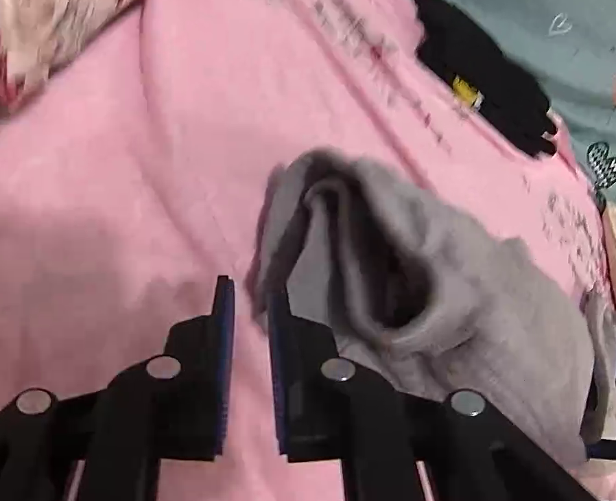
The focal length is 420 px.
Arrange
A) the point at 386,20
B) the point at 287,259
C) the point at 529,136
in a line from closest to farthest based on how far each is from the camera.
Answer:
the point at 287,259, the point at 386,20, the point at 529,136

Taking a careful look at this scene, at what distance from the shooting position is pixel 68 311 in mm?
143

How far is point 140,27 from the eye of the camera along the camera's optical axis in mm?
227

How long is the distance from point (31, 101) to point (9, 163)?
0.039 metres

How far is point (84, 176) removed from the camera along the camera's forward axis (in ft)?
0.560

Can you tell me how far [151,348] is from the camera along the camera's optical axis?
0.161 meters

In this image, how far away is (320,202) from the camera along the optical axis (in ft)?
0.702

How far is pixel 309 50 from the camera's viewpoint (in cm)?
33.8

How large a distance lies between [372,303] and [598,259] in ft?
2.600

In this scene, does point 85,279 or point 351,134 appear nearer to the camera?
point 85,279

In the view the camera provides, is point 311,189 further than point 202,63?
No

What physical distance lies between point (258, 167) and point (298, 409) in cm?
18.8

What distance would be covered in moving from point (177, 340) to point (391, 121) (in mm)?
331

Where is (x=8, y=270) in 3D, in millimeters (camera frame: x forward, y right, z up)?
(131, -112, -12)

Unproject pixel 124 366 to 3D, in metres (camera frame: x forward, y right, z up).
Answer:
(0.149, -0.069, -0.048)

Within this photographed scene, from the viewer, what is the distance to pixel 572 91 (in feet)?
2.246

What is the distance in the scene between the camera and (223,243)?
209 mm

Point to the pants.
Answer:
(429, 266)
